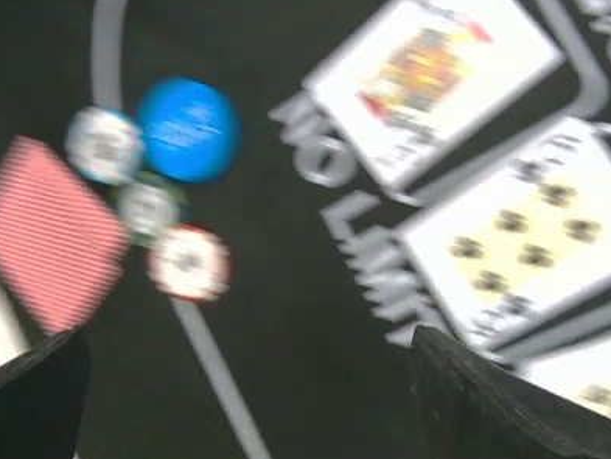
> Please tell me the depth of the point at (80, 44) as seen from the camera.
33.7 cm
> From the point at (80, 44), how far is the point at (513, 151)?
23.6 cm
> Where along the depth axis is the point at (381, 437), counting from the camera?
28.8 cm
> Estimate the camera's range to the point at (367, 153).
28.4 cm
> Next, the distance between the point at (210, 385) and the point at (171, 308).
4.6 cm
